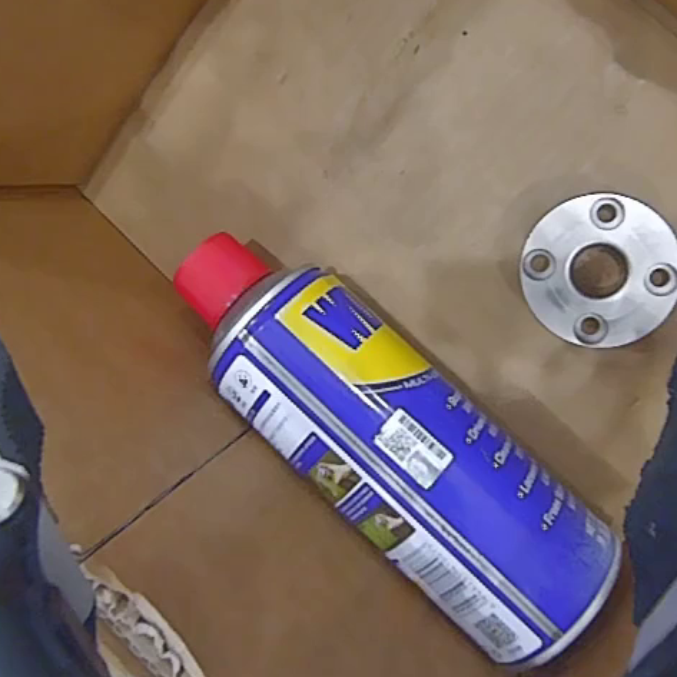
Width of the can please. I need it in centimetres. Just the number.
6.3

How big is the can along its longest side, in centimetres? Just the number.
19.8

What's the z-distance of the flange from the camera, in centimetres? Just the number.
25.0

